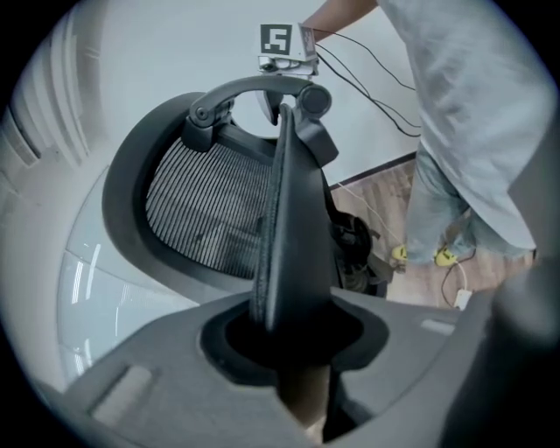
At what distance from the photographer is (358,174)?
1039 mm

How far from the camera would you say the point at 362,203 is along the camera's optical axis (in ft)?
3.276

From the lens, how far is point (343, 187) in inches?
46.31

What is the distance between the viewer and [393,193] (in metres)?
0.827

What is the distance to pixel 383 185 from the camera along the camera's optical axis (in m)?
0.902

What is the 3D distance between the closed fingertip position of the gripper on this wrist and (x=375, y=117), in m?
1.093

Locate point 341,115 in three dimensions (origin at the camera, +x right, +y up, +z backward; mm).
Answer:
(369, 704, -672)

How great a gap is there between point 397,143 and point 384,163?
201 mm

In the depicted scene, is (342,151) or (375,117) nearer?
(375,117)

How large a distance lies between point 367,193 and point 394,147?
0.437m

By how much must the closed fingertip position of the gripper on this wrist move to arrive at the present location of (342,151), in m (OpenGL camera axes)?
(0.440, 0.609, -0.790)

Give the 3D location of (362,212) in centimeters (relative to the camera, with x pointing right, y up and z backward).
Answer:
(63.1, 9.2, -97.5)

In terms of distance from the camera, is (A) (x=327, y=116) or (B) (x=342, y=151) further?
(B) (x=342, y=151)

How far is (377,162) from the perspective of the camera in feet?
2.953

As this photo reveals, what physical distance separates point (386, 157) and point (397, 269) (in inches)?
33.78

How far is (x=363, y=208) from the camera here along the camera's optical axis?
0.979 metres

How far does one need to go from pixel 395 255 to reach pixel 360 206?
474 millimetres

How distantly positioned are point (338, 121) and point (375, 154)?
1.358 ft

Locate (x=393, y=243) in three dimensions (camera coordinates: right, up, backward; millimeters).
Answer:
(731, -136, -736)

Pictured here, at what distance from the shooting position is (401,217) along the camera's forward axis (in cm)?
74.5

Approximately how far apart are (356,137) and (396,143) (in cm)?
33.1

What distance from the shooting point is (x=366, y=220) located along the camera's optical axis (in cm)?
93.5
